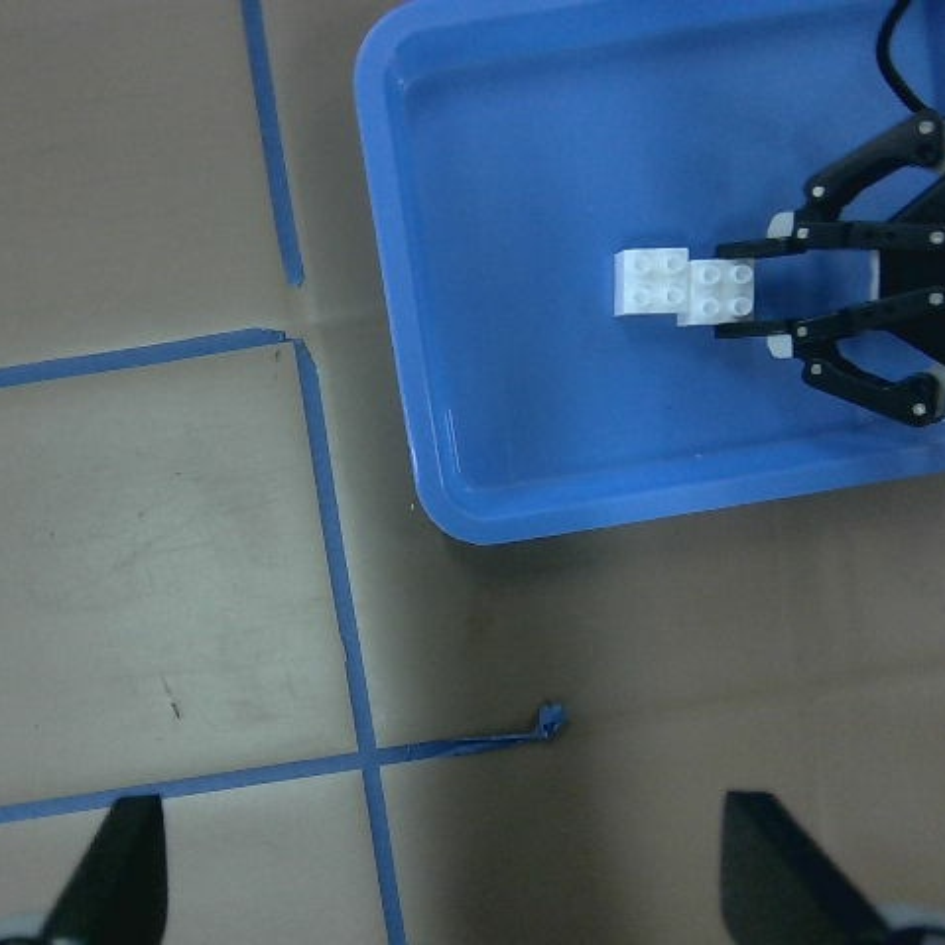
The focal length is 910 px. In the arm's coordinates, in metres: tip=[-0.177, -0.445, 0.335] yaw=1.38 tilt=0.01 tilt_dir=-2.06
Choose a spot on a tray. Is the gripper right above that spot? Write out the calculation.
Tray: pixel (544, 136)
Going straight down, the gripper lands at: (407, 517)
Gap right in the picture ≈ 0.072 m
Gap up in the picture ≈ 0.201 m
Picture right, in the arm's axes = (cos(yaw), sin(yaw)) = (cos(1.38), sin(1.38)) = (0.190, 0.982)
Picture up, in the arm's axes = (-sin(yaw), cos(yaw)) = (-0.982, 0.190)
Move = gap right * picture right + gap up * picture up = 0.072 * (0.190, 0.982) + 0.201 * (-0.982, 0.190) = (-0.184, 0.109) m
Target = tip + move = (-0.177, -0.445) + (-0.184, 0.109) = (-0.361, -0.336) m
Distance to move = sqrt((-0.184)^2 + 0.109^2) = 0.214 m
Lined up (within 0.02 m)? 0.214 >= 0.02, so no
